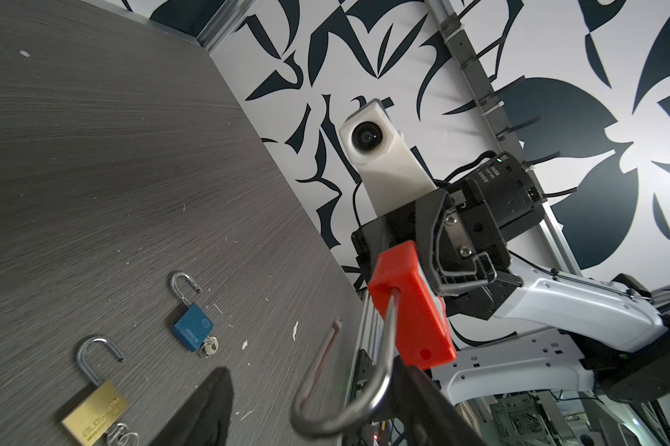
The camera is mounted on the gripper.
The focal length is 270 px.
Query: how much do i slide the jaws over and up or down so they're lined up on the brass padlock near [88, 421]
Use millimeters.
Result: left: 164 mm; down: 119 mm
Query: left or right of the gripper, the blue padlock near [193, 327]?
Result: left
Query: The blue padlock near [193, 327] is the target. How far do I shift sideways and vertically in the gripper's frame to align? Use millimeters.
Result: left: 127 mm; down: 129 mm
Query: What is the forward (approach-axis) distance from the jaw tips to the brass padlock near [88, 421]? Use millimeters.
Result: 58 mm
